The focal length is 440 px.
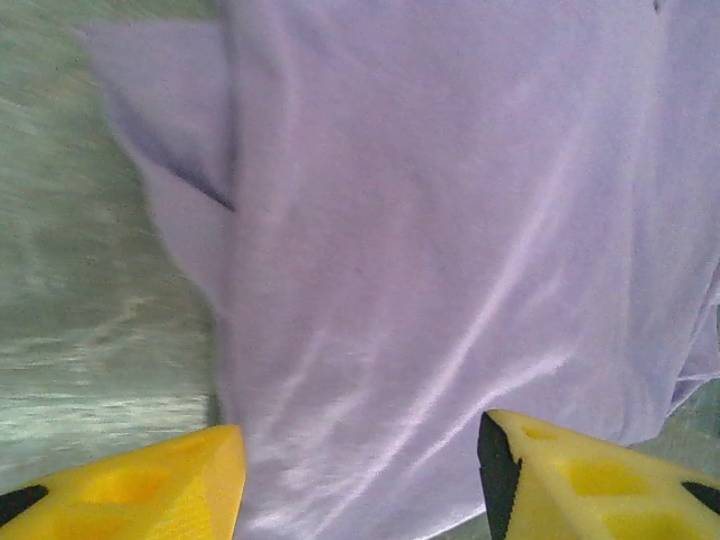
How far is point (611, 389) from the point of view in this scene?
0.239 meters

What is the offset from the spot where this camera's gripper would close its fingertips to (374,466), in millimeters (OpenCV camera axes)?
(7, 46, 90)

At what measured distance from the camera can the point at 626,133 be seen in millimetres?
200

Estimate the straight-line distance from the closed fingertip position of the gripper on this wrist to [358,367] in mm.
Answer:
77

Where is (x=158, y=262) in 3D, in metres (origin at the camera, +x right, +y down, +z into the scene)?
(-0.060, -0.003, 0.134)

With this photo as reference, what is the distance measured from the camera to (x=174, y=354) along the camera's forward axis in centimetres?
14.2

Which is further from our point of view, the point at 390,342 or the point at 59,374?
the point at 390,342

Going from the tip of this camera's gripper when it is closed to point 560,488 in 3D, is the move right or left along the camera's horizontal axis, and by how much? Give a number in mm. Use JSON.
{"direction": "right", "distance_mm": 28}

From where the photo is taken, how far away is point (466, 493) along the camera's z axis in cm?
21.3

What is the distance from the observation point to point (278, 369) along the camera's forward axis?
15.6 cm

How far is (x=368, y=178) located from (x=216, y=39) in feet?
0.207

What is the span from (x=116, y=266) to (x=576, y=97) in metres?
0.186

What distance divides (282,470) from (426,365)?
69 millimetres

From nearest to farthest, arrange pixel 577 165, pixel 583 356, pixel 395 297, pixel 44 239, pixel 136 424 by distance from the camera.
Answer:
pixel 44 239, pixel 136 424, pixel 395 297, pixel 577 165, pixel 583 356

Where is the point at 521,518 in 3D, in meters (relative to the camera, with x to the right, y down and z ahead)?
(0.027, 0.039, 0.070)

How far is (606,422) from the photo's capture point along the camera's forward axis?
9.51 inches

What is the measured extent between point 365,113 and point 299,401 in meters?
0.104

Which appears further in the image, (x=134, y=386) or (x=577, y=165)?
(x=577, y=165)

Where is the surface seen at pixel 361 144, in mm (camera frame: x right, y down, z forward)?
(2, -43, 151)

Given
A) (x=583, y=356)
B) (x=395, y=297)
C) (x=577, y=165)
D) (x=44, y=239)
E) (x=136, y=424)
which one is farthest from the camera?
(x=583, y=356)

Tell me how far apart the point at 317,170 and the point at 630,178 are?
0.156 meters

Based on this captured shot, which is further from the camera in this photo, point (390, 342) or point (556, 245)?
point (556, 245)

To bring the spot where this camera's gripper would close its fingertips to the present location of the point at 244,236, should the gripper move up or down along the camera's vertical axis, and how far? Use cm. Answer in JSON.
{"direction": "up", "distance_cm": 4.6}

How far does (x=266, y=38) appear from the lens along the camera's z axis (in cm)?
13.1

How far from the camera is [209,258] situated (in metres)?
0.139

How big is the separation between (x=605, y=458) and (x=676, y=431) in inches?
11.61

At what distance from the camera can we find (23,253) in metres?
0.119
